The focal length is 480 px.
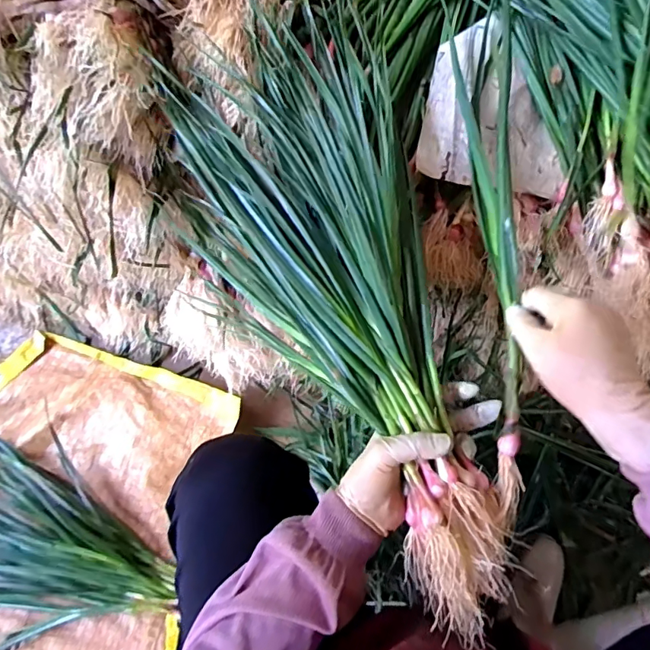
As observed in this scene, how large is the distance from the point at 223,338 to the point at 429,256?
1.034ft

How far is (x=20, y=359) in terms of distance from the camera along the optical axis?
3.132ft

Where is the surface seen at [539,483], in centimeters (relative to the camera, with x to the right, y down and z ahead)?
(32.9, 23.8, 72.4)

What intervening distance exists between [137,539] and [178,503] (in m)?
0.438

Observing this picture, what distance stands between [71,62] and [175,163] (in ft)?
0.444

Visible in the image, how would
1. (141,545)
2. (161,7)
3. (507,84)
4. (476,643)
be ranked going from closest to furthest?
(476,643) → (507,84) → (161,7) → (141,545)

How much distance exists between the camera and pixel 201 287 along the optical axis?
0.667 metres

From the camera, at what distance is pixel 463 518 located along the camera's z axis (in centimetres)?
36.8

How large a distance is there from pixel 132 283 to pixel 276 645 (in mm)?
632

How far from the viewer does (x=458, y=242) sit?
517 millimetres

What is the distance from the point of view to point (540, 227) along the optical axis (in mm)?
494

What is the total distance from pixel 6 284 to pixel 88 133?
57.0cm

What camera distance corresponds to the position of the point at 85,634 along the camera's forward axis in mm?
811

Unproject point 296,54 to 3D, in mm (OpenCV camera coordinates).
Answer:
(-28, -282, 472)

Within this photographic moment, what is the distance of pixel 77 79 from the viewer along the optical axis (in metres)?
0.481

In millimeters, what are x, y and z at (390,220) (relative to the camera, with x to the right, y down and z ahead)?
(62, -99, 431)

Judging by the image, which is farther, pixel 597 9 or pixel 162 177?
pixel 162 177

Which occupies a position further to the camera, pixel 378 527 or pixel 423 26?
pixel 423 26

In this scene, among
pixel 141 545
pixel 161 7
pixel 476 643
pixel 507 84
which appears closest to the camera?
pixel 476 643

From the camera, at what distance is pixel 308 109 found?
47.9cm

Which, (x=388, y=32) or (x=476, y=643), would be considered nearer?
(x=476, y=643)

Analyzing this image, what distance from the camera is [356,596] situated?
0.416 metres

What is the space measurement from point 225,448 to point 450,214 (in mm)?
335
